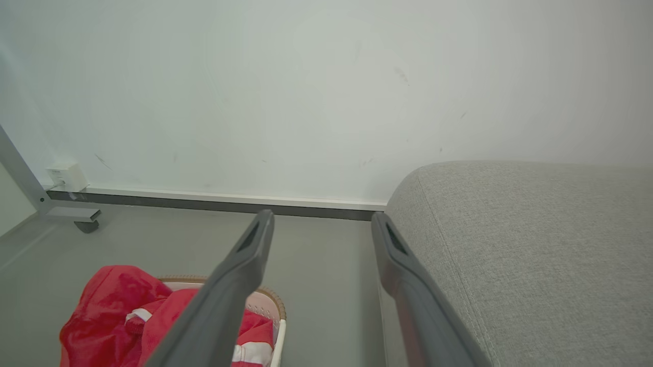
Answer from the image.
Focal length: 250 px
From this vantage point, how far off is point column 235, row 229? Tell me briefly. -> Roughly 783 millimetres.
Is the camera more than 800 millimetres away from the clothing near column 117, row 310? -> No
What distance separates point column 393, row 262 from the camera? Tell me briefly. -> About 82 millimetres.
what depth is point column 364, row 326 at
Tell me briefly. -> Estimated at 536 millimetres.
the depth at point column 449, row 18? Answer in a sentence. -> It's 491 millimetres away.
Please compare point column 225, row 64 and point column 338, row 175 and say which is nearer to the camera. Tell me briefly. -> Point column 225, row 64.
